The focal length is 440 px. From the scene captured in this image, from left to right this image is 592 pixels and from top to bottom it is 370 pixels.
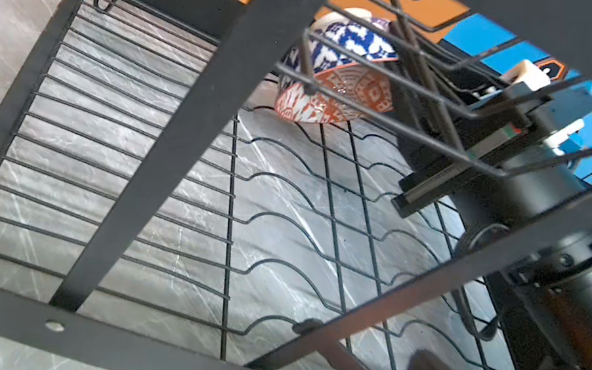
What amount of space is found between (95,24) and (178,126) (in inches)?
12.21

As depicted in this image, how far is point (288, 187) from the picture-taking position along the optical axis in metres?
0.389

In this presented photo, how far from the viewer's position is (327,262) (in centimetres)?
37.1

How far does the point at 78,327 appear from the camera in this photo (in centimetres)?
18.5

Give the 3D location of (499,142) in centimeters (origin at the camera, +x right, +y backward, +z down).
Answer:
(9.8, -25.2, -2.2)

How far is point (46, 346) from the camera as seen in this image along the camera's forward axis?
0.203m

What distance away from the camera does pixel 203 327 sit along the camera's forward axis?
281mm

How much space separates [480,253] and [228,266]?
186 millimetres

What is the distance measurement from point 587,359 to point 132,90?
0.315 m

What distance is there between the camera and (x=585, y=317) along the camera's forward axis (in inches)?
10.17

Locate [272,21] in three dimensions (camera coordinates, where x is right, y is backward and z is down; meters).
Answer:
(-0.005, -0.081, -0.029)

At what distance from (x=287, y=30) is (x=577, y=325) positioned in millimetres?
238

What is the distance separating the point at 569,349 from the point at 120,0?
15.53 inches

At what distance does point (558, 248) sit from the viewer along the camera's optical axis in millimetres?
257

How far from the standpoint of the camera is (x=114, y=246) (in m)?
0.136

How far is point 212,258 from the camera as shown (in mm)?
307

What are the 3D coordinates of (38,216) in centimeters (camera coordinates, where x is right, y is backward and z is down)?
(-15.6, -24.3, 1.9)
